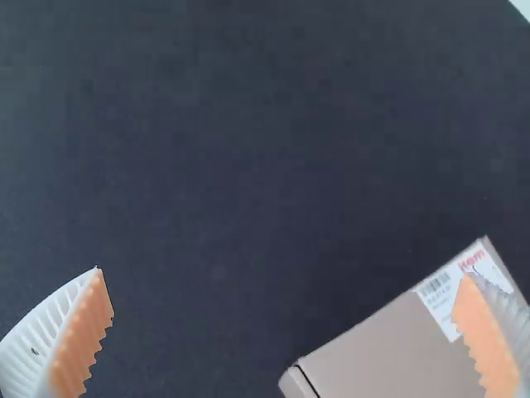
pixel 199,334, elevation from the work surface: 0.0 cm
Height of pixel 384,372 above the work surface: 10.0 cm
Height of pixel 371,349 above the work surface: 9.9 cm
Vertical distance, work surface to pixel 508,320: 26.2 cm
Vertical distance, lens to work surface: 35.5 cm
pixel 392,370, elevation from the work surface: 10.0 cm
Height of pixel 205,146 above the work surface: 0.0 cm
